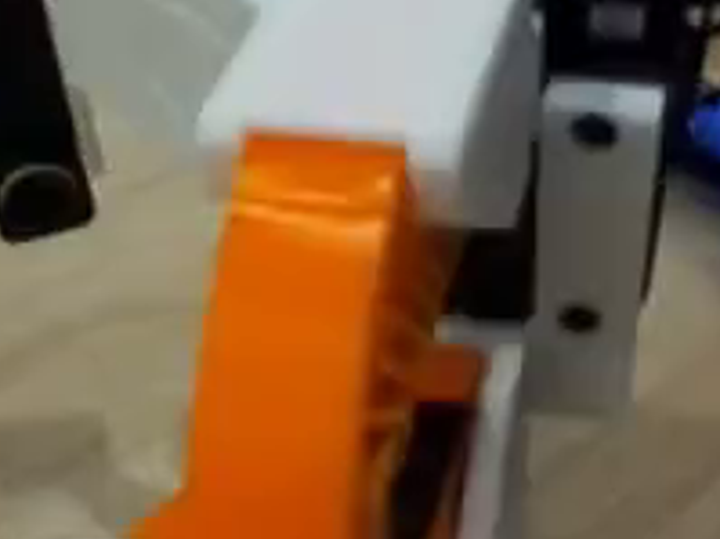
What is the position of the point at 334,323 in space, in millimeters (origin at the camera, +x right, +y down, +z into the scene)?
(-2, 6, 132)

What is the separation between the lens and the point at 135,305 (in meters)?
0.495

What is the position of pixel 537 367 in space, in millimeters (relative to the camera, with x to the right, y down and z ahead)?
(32, 18, 237)

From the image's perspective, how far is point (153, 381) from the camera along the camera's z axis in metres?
0.458

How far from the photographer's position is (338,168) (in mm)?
140

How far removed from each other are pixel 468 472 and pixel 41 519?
22.9cm

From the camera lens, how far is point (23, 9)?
0.311m

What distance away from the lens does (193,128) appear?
27.8 centimetres

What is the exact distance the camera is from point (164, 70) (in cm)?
27.7

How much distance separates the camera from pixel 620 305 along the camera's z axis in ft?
0.752

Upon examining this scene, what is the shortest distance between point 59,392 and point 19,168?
129mm

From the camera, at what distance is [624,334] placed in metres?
0.233

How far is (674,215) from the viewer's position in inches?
23.08

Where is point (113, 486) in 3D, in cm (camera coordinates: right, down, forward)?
(-7.7, 6.8, 41.2)
